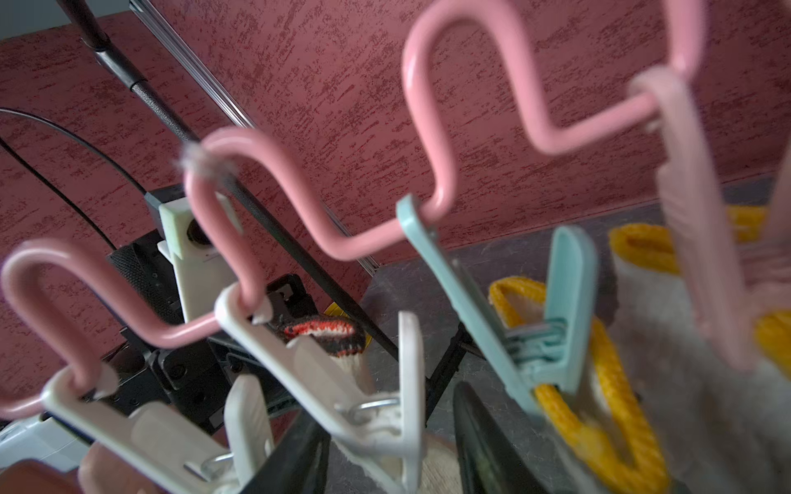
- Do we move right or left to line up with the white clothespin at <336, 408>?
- left
